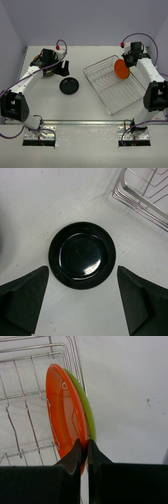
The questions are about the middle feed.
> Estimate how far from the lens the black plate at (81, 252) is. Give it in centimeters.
~30.8 centimetres
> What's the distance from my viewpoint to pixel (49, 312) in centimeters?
~31.6 centimetres
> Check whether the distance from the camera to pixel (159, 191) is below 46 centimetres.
Yep
